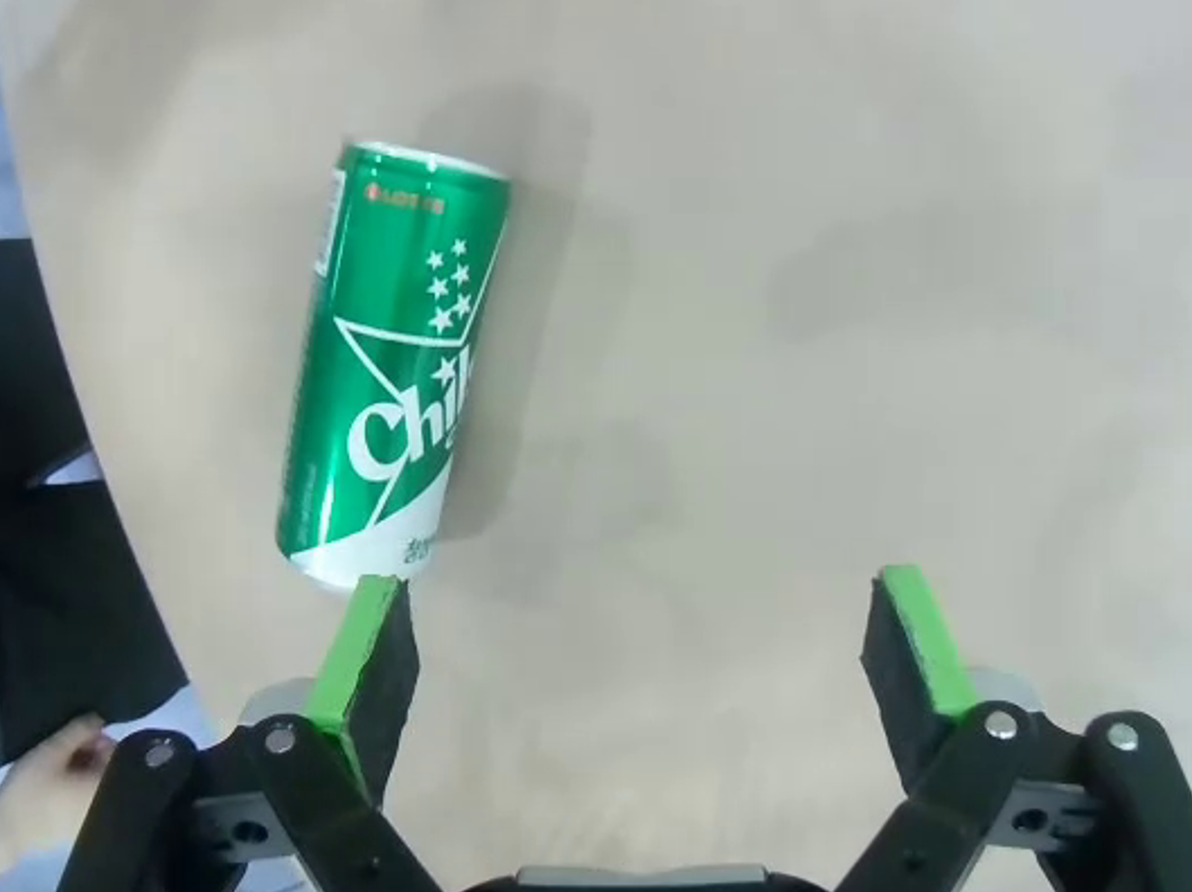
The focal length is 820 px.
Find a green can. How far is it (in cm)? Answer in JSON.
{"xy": [413, 233], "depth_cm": 21.4}
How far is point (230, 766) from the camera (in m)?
0.09
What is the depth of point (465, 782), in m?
0.29
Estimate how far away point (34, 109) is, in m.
0.28
